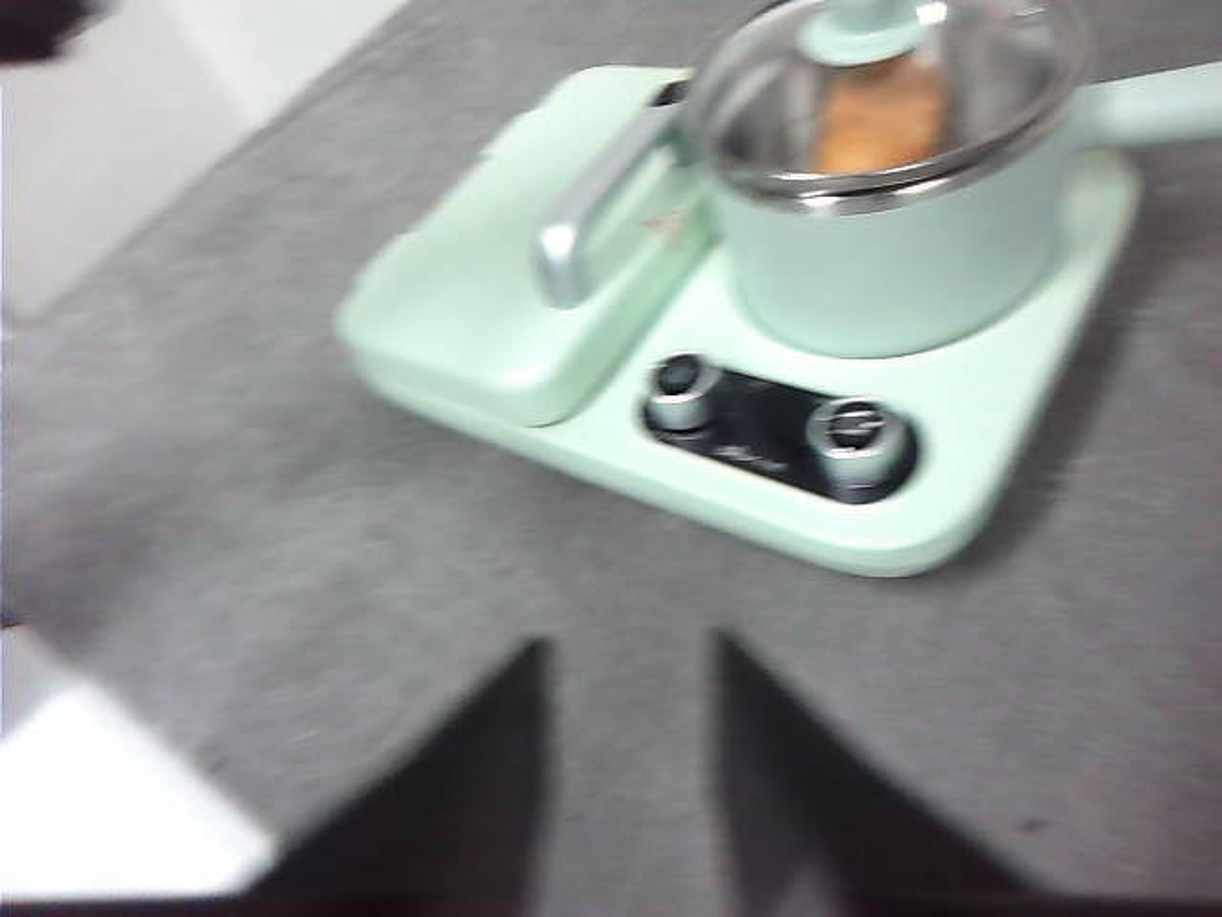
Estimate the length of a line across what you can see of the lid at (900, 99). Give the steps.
Physical size ≈ 15.0 cm
Edge pixels: (690, 99), (1064, 99)
Size in pixels = 1064 - 690 = 374 px
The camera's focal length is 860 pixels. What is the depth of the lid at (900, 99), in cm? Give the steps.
Distance = focal length × physical size / size in pixels = 860 × 15.0 / 374 = 34.5 cm
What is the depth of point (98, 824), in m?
0.426
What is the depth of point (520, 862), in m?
0.099
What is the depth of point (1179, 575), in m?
0.343
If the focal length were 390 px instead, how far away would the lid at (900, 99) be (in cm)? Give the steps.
Distance = focal length × physical size / size in pixels = 390 × 15.0 / 374 = 15.6 cm
